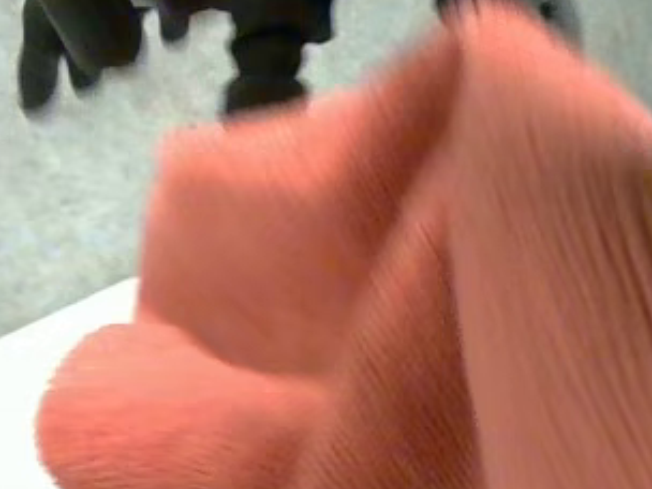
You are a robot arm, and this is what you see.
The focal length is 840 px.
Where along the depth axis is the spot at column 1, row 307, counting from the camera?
71.6 cm

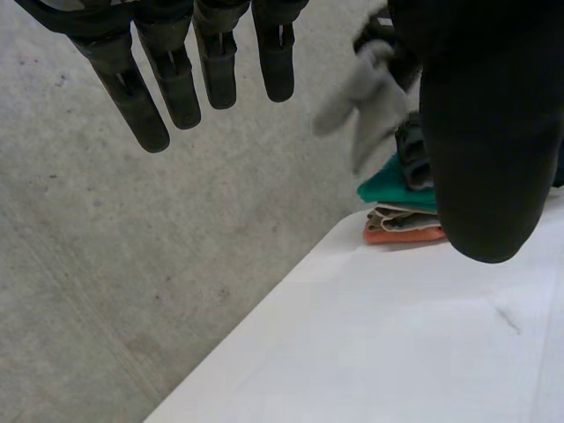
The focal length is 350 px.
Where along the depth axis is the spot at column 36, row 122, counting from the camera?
57.1 cm

